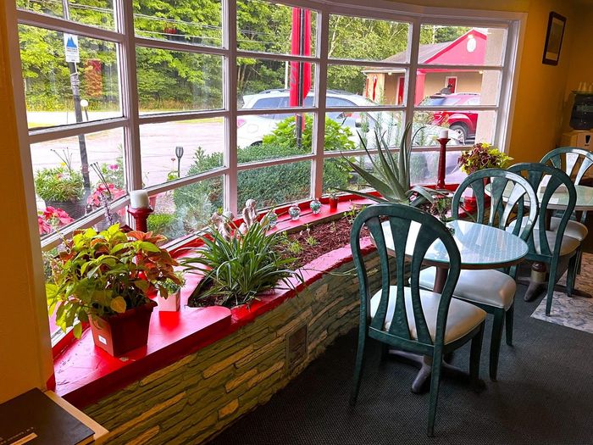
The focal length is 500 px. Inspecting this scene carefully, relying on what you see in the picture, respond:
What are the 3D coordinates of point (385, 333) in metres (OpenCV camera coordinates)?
(0.38, 0.47, 2.12)

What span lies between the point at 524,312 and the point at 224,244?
205 cm

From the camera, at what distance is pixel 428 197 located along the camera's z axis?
2.81 meters

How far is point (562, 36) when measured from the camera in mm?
4812

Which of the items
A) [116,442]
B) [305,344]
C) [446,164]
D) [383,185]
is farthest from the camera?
[446,164]

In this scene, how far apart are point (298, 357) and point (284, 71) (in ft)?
5.45

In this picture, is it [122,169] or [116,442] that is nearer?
[116,442]

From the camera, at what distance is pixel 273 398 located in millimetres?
2262

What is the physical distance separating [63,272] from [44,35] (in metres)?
0.73

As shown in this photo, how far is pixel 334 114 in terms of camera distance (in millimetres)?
3408

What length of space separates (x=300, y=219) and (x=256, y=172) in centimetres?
45

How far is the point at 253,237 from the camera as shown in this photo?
2.25 m

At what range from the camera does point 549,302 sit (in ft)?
10.2

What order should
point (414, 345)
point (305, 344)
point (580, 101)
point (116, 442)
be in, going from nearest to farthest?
point (116, 442) → point (414, 345) → point (305, 344) → point (580, 101)

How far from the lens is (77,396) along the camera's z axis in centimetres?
143

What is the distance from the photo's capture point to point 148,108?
219 centimetres

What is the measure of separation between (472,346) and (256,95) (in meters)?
1.74

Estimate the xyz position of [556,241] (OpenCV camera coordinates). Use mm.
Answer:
(1589, 114, 3070)

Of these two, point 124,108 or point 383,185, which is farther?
point 383,185

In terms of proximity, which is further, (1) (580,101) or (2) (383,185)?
(1) (580,101)

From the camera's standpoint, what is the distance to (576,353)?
8.84 feet

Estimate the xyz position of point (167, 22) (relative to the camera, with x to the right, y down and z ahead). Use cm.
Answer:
(-57, -88, 222)

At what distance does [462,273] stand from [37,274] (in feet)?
6.43
